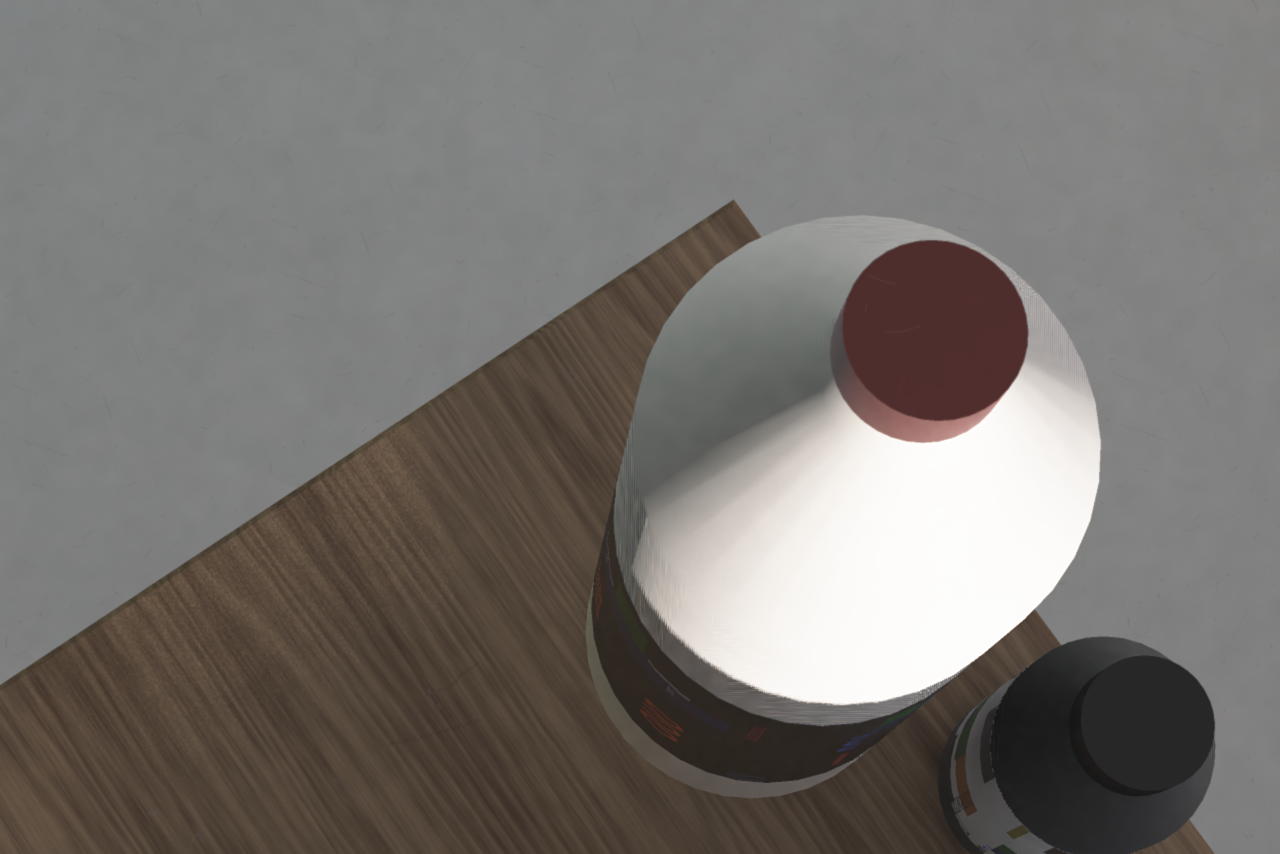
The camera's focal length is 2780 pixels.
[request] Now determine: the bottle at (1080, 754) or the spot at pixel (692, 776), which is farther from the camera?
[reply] spot at pixel (692, 776)
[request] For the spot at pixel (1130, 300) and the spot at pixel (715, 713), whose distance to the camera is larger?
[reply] spot at pixel (1130, 300)
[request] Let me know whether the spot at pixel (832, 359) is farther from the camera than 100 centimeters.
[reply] No.
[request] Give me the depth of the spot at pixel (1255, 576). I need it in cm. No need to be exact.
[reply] 160
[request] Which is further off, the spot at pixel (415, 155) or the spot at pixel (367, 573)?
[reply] spot at pixel (415, 155)
